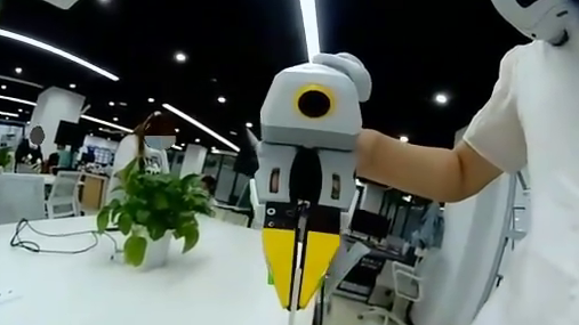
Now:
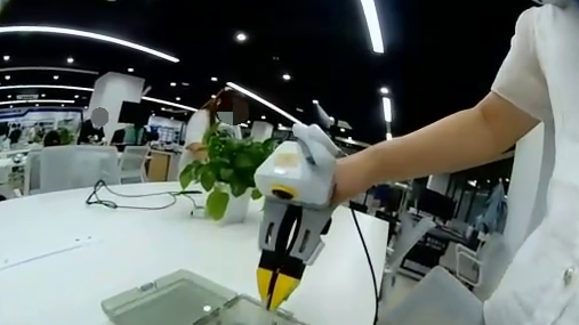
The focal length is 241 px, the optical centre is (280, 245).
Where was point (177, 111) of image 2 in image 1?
[114, 131]
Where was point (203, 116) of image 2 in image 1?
[132, 142]
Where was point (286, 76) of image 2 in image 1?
[221, 99]
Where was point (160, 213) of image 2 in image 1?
[81, 258]
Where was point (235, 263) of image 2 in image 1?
[153, 322]
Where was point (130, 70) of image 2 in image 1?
[72, 86]
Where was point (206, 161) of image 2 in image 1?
[124, 200]
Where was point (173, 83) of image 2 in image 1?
[111, 103]
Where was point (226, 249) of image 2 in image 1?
[144, 302]
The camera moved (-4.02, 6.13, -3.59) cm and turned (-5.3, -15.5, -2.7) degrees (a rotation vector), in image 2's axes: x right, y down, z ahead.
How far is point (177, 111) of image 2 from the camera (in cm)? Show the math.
Match in image 1: (114, 131)
Lens distortion: too large to triangulate
Estimated depth: about 491.7 cm
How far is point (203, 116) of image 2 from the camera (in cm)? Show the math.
Match in image 1: (132, 142)
Lens distortion: too large to triangulate
Estimated depth: about 128.7 cm
